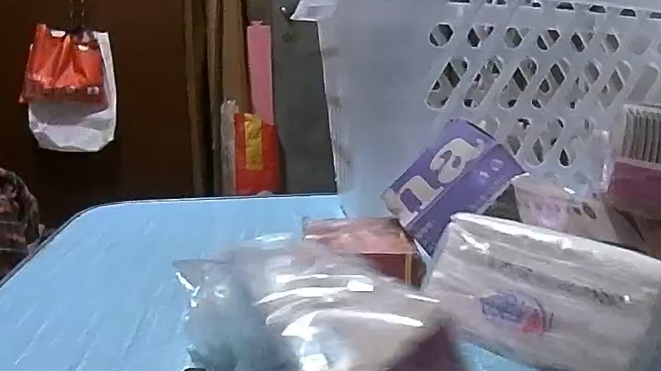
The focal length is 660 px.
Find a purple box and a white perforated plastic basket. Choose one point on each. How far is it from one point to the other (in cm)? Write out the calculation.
Purple box: at (466, 169), depth: about 24.0 cm
White perforated plastic basket: at (536, 57), depth: about 28.1 cm
Difference in the image plane: about 6.6 cm
Depth difference = 28.1 - 24.0 = 4.1 cm
Distance = sqrt(difference in the image plane^2 + depth difference^2) = sqrt(6.6^2 + 4.1^2) = 7.8 cm
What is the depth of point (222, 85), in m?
2.613
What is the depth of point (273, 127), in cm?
265.6
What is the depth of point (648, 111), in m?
0.184
